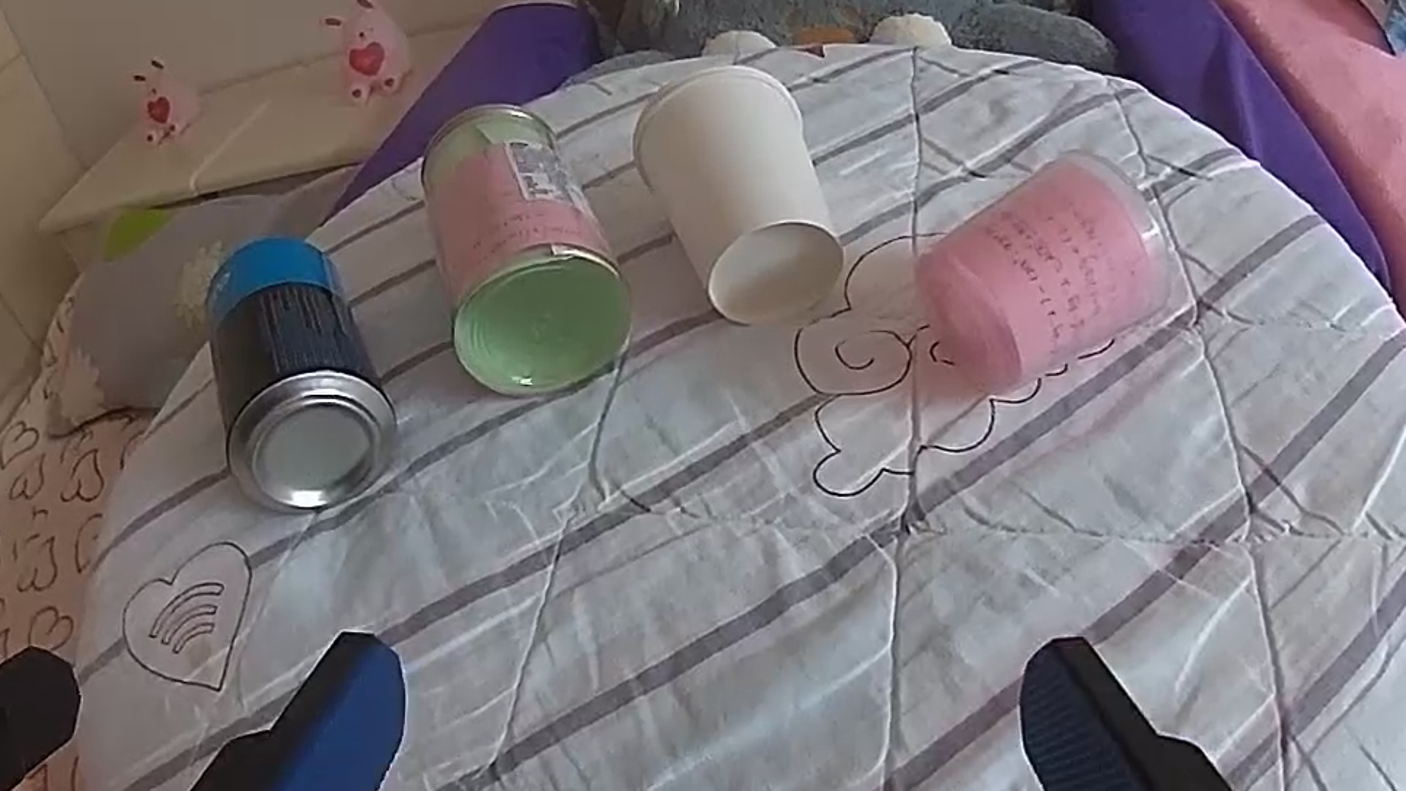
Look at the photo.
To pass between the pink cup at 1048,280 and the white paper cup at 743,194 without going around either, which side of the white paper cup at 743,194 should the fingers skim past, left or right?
Right.
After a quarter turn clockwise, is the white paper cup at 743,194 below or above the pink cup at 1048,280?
Above.
